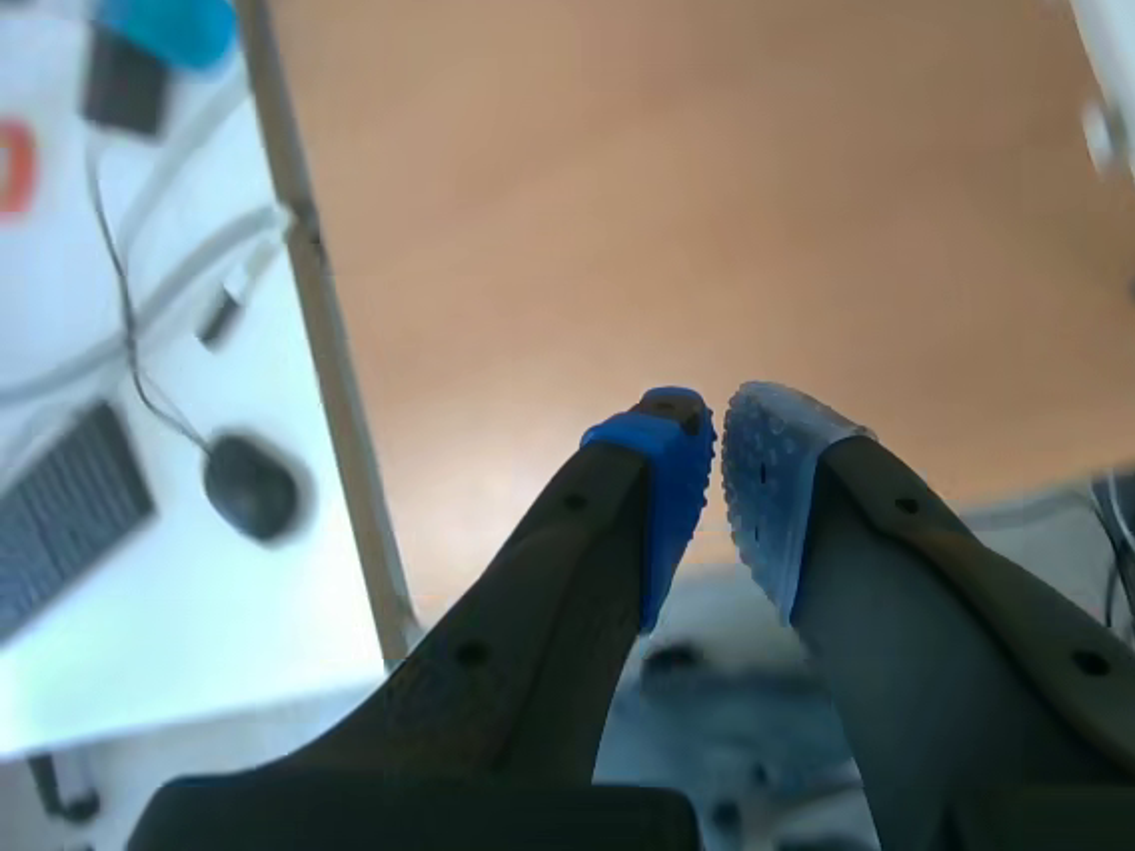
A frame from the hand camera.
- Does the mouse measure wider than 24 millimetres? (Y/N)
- Y
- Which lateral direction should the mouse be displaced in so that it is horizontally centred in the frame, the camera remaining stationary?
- right
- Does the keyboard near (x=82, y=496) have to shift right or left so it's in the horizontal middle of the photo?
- right
